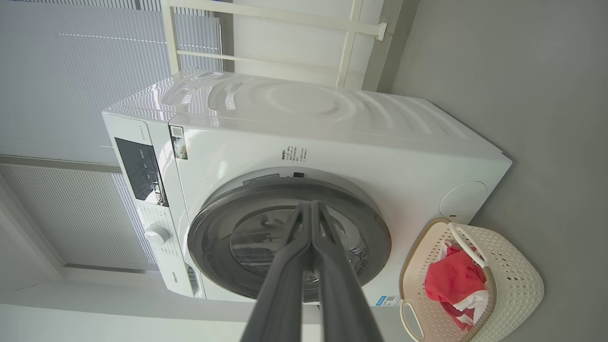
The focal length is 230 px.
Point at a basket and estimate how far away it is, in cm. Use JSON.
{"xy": [514, 285], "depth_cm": 33.9}
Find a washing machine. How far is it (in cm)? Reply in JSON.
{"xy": [239, 145], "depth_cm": 42.1}
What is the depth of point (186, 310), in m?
1.82
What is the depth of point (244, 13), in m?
0.94
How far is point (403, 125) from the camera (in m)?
0.51
